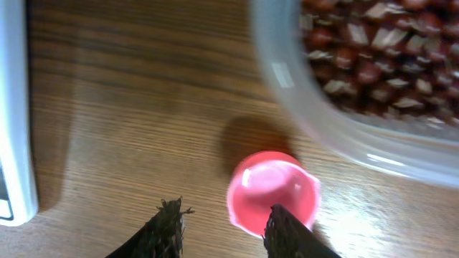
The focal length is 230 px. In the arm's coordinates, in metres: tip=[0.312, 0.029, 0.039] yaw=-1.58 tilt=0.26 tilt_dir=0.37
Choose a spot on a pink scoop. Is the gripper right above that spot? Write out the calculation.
Pink scoop: pixel (271, 181)
Going straight down, the gripper lands at: (233, 178)
Offset right in the picture: about 0.022 m
Offset up in the picture: about -0.004 m
Picture right, in the arm's axes = (cos(yaw), sin(yaw)) = (cos(-1.58), sin(-1.58)) = (-0.009, -1.000)
Picture up, in the arm's axes = (-sin(yaw), cos(yaw)) = (1.000, -0.009)
Move = offset right * picture right + offset up * picture up = 0.022 * (-0.009, -1.000) + (-0.004) * (1.000, -0.009) = (-0.004, -0.022) m
Target = tip + move = (0.312, 0.029) + (-0.004, -0.022) = (0.308, 0.007) m
Length of the move = sqrt((-0.004)^2 + (-0.022)^2) = 0.022 m
Lined up (within 0.02 m)? 0.022 >= 0.02, so no
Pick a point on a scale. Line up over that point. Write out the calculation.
Scale: pixel (18, 189)
Going straight down, the gripper lands at: (233, 178)
Offset right in the picture: about -0.135 m
Offset up in the picture: about -0.013 m
Picture right, in the arm's axes = (cos(yaw), sin(yaw)) = (cos(-1.58), sin(-1.58)) = (-0.009, -1.000)
Picture up, in the arm's axes = (-sin(yaw), cos(yaw)) = (1.000, -0.009)
Move = offset right * picture right + offset up * picture up = -0.135 * (-0.009, -1.000) + (-0.013) * (1.000, -0.009) = (-0.012, 0.135) m
Target = tip + move = (0.312, 0.029) + (-0.012, 0.135) = (0.300, 0.164) m
Length of the move = sqrt((-0.012)^2 + 0.135^2) = 0.136 m
Already lined up (within 0.02 m)? 0.136 >= 0.02, so no
